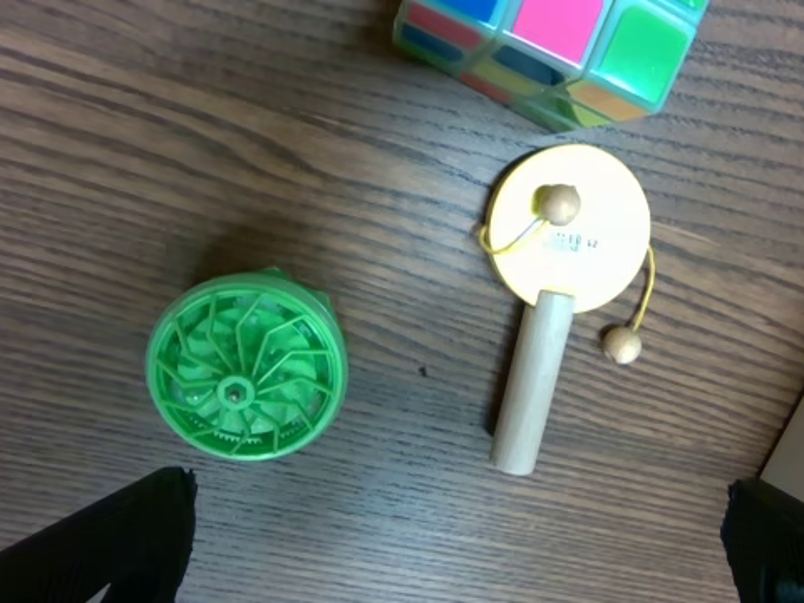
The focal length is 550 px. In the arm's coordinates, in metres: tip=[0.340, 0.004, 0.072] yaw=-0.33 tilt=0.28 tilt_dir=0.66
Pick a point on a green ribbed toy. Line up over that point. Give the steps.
Green ribbed toy: pixel (247, 365)
Where the gripper would land: (420, 352)
Error right in the image ≈ -0.047 m
Error up in the image ≈ 0.006 m (measured in the arm's xy plane; from this camera angle, the point appears below the landing spot)
Image right, in the arm's axes = (cos(yaw), sin(yaw)) = (cos(-0.33), sin(-0.33)) = (0.946, -0.324)
Image up, in the arm's axes = (-sin(yaw), cos(yaw)) = (0.324, 0.946)
Move = error right × image right + error up × image up = -0.047 × (0.946, -0.324) + 0.006 × (0.324, 0.946) = (-0.043, 0.021) m
New position = tip + move = (0.340, 0.004) + (-0.043, 0.021) = (0.297, 0.025) m
Length of the move = √((-0.043)² + 0.021²) = 0.048 m
Lined up already (within 0.02 m)? 0.048 ≥ 0.02, so no
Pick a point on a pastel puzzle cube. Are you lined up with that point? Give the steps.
Pastel puzzle cube: pixel (573, 59)
Where the gripper would land: (420, 352)
Error right in the image ≈ 0.024 m
Error up in the image ≈ 0.077 m
Image right, in the arm's axes = (cos(yaw), sin(yaw)) = (cos(-0.33), sin(-0.33)) = (0.946, -0.324)
Image up, in the arm's axes = (-sin(yaw), cos(yaw)) = (0.324, 0.946)
Move = error right × image right + error up × image up = 0.024 × (0.946, -0.324) + 0.077 × (0.324, 0.946) = (0.048, 0.065) m
New position = tip + move = (0.340, 0.004) + (0.048, 0.065) = (0.388, 0.069) m
Length of the move = √(0.048² + 0.065²) = 0.081 m
Lined up (within 0.02 m)? 0.081 ≥ 0.02, so no
